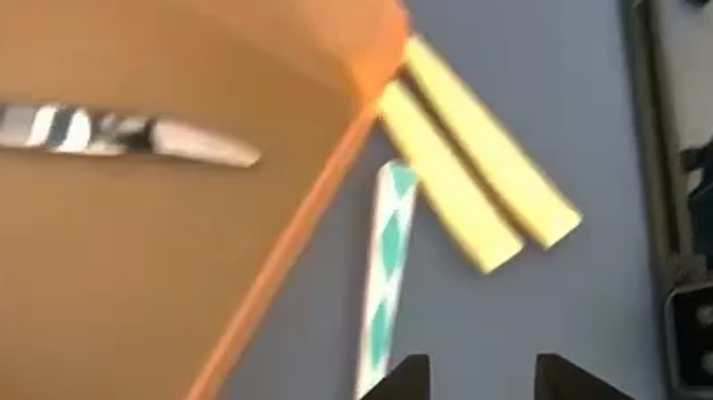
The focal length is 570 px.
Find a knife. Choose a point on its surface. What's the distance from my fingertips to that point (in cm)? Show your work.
Where the fingertips would meet: at (481, 377), depth ≈ 11.0 cm
Knife: at (63, 130), depth ≈ 20.9 cm
Ahead = object depth − fingertip depth = 20.9 − 11.0 = 9.9 cm
Right of the fingertips ≈ -14.6 cm
Down from the fingertips ≈ -7.4 cm
Total distance = √(ahead² + right² + down²) = √(9.9² + (-14.6)² + (-7.4)²) = 19.1 cm
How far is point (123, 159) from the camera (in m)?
0.21
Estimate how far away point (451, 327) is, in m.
0.23
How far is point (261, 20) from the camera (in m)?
0.23
